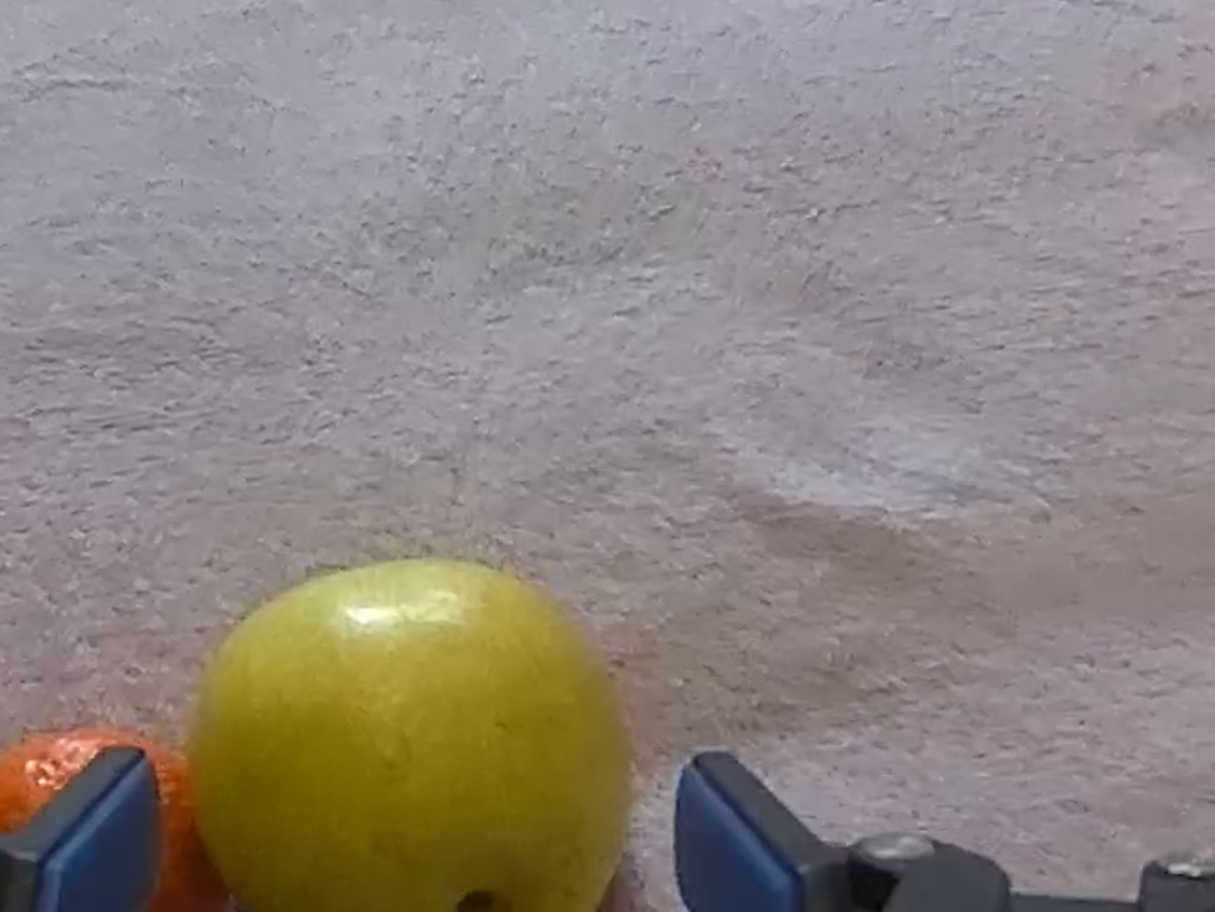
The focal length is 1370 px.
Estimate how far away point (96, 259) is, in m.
0.34
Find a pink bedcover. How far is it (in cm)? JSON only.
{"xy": [959, 75], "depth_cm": 30.8}
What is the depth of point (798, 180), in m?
0.30
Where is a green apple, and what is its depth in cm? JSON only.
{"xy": [405, 737], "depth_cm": 17.4}
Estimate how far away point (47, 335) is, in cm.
32.4
